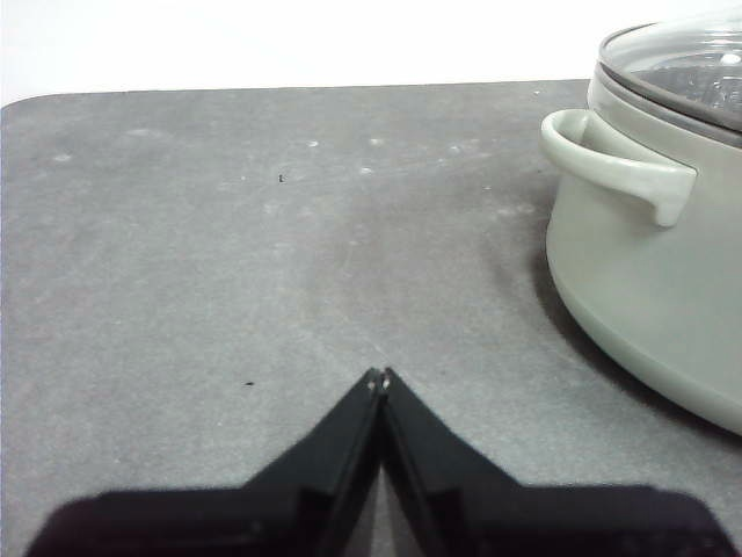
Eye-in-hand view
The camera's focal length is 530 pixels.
In the tool frame, the up-or-down offset from the tool line to the pot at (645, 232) is 0.5 inches up.
From where the picture was taken, the pot is about 8.7 inches away.
Seen from the wrist camera, the pot is offset from the fingertips by 4.3 inches right.
